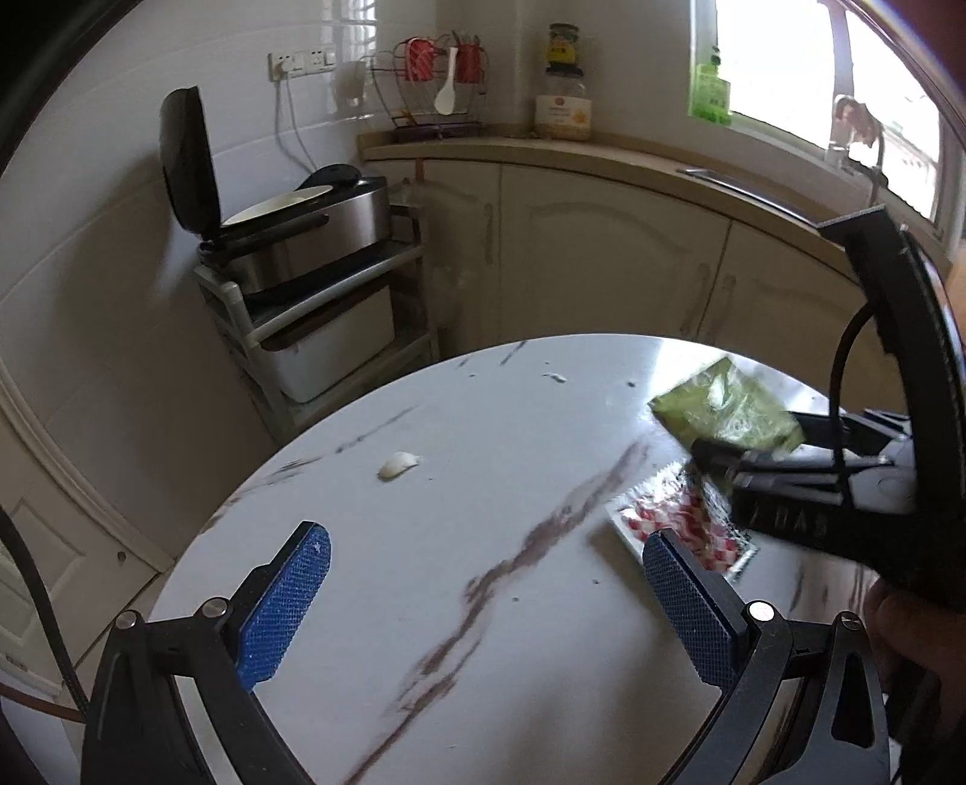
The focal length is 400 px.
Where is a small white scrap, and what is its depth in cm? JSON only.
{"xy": [400, 462], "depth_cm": 23.9}
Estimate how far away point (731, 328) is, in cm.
54.7
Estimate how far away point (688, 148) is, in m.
0.798
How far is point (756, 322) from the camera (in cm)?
50.9
